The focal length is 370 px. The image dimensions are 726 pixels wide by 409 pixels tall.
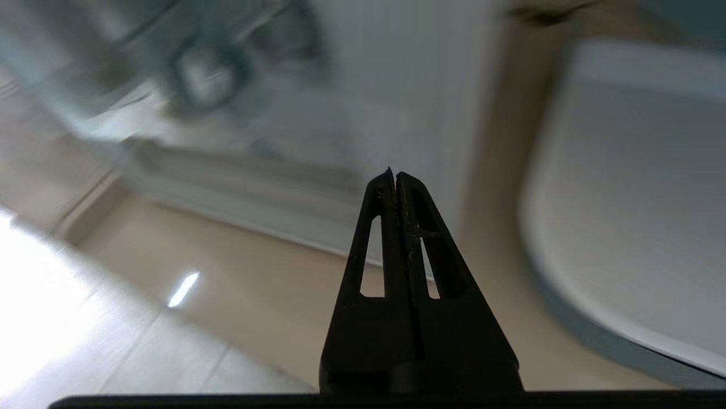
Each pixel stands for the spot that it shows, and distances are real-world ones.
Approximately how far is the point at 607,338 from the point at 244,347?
0.31 meters

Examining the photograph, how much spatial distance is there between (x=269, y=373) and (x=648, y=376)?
0.31 metres

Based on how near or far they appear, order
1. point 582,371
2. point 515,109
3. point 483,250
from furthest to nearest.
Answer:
point 515,109 > point 483,250 > point 582,371

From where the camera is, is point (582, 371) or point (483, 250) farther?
point (483, 250)

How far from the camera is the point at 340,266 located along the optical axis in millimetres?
382

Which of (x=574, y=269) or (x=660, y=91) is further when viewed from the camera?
(x=660, y=91)

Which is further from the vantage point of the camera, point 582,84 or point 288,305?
point 582,84

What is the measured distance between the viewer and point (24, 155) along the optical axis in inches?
21.36

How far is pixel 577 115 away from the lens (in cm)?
44.1

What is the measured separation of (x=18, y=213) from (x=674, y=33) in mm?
903

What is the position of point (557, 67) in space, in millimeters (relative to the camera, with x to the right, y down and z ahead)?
(252, -178, 484)

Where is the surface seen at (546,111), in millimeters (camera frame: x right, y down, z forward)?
(223, -115, 456)

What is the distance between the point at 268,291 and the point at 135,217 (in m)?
0.22

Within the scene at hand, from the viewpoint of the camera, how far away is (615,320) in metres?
0.28

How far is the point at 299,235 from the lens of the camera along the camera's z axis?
0.39 m

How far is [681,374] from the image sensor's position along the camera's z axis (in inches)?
10.34

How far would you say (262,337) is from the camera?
1.174 ft

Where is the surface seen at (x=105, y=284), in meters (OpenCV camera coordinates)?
(-0.302, 0.094, 0.431)

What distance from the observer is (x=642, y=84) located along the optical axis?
450mm

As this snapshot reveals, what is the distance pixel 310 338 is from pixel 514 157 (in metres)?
0.30

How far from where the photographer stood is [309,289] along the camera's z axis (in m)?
0.38

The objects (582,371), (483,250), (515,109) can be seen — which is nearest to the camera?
(582,371)

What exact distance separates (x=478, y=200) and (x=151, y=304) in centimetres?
37.6
